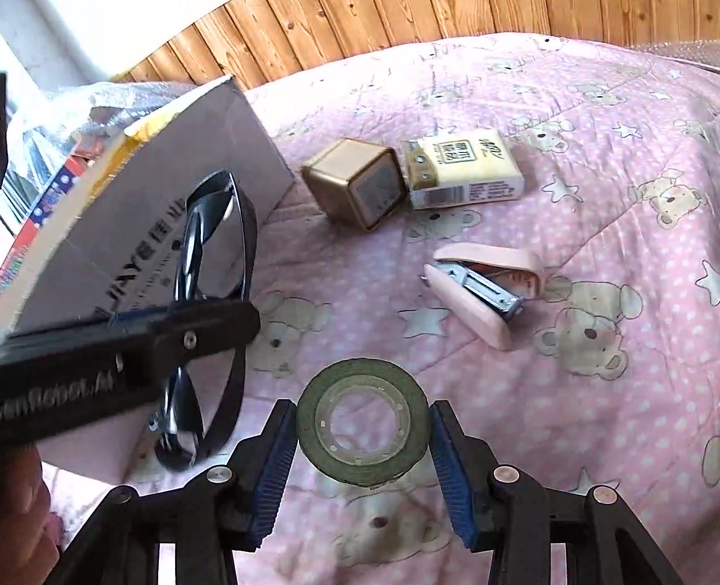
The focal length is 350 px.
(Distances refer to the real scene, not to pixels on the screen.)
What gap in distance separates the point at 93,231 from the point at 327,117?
30.7 centimetres

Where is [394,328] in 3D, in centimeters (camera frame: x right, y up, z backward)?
(1.8, -1.9, -18.5)

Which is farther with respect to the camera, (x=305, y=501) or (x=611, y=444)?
(x=305, y=501)

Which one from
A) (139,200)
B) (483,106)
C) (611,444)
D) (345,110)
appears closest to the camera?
(611,444)

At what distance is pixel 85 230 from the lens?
0.15 metres

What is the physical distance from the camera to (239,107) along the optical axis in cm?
23.0

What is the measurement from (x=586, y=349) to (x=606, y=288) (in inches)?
1.53

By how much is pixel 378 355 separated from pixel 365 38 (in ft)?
1.88

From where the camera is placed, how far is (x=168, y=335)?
3.64 inches

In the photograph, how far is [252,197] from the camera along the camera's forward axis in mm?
266

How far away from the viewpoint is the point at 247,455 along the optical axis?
84 millimetres

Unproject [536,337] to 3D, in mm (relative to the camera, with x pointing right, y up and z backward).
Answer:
(87, -21, -154)

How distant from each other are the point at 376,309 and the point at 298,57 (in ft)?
1.97

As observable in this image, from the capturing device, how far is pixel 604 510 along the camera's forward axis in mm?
53

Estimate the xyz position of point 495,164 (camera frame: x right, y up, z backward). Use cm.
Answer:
(8.7, 8.5, -20.2)

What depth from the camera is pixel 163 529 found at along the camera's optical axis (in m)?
0.06

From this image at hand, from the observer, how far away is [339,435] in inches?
6.19

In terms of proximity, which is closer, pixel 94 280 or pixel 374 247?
pixel 94 280

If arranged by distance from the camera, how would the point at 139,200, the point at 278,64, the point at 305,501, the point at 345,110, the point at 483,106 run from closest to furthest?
the point at 305,501 < the point at 139,200 < the point at 483,106 < the point at 345,110 < the point at 278,64

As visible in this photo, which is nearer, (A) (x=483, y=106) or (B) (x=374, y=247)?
(B) (x=374, y=247)

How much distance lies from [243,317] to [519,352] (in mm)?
126

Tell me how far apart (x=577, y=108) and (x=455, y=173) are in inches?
7.48

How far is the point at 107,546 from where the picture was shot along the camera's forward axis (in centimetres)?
4.2
